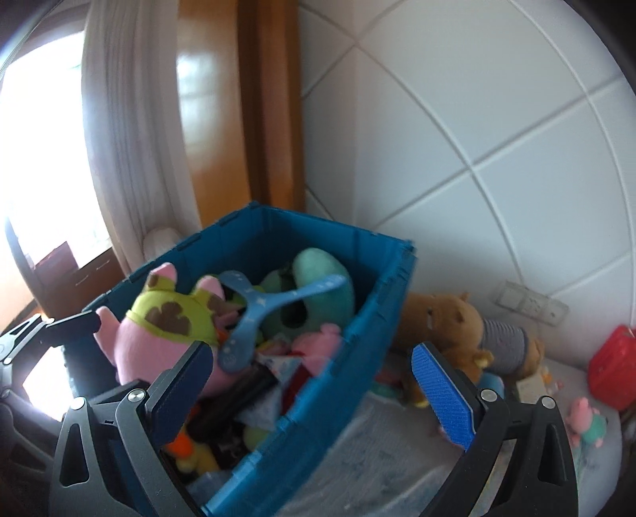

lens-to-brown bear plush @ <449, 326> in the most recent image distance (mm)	473
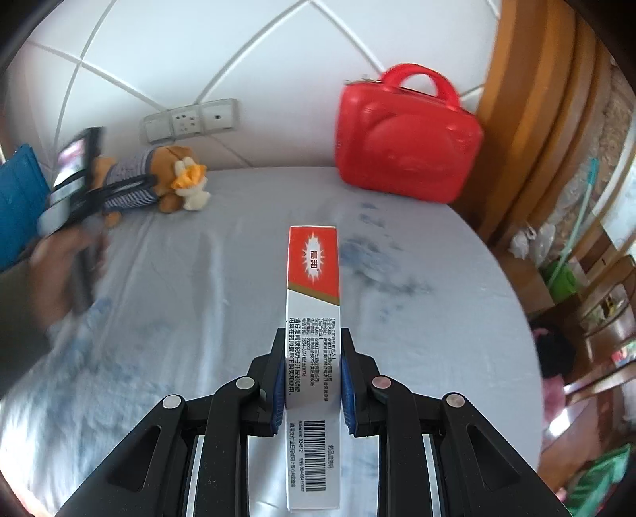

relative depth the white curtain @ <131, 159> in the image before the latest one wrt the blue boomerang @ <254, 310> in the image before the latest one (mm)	531
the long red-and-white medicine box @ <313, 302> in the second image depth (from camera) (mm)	109
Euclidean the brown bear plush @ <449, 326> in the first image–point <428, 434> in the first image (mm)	248
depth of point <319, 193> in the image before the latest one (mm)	719
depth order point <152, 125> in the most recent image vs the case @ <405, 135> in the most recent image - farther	point <152, 125> in the most recent image
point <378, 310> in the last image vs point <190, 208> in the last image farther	point <190, 208> in the last image
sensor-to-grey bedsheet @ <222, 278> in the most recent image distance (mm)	371
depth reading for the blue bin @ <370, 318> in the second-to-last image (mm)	292
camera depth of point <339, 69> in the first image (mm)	469
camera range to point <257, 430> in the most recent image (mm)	64
